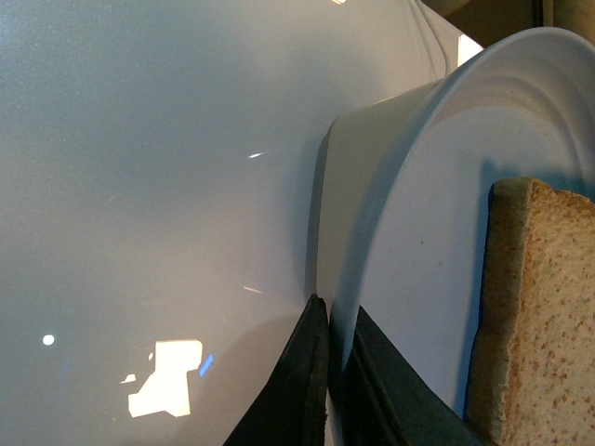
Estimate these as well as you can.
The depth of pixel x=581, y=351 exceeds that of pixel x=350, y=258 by 2.4 in.
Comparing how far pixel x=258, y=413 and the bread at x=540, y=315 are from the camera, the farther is the bread at x=540, y=315.
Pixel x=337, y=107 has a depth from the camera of 18.2 in.
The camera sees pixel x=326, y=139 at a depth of 17.8 in.
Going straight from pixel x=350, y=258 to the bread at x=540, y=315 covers 3.9 in.
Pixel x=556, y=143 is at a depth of 6.5 in.
